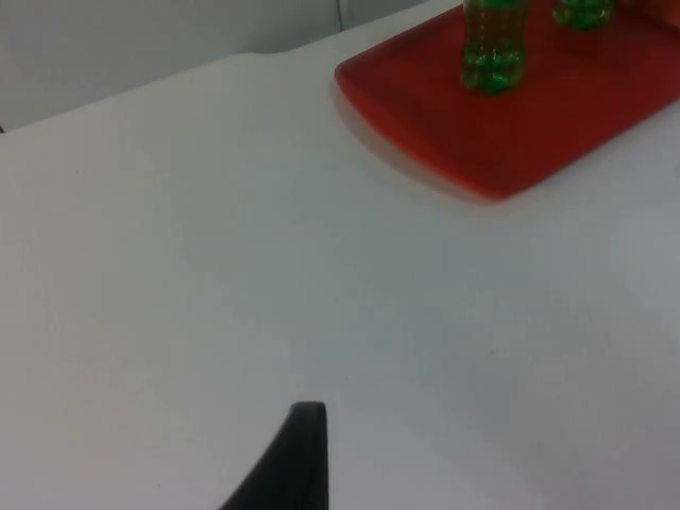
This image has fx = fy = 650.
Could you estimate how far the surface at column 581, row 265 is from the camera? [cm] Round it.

The depth of the surface at column 581, row 265 is 50 centimeters.

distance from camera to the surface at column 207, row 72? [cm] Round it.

The distance from the camera to the surface at column 207, row 72 is 73 centimeters.

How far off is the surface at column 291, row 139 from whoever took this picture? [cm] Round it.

In this image, the depth of the surface at column 291, row 139 is roughly 64 centimeters.

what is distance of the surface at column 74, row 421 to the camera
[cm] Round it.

The surface at column 74, row 421 is at a depth of 46 centimeters.

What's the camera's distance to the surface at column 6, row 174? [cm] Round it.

The distance between the camera and the surface at column 6, row 174 comes out to 65 centimeters.

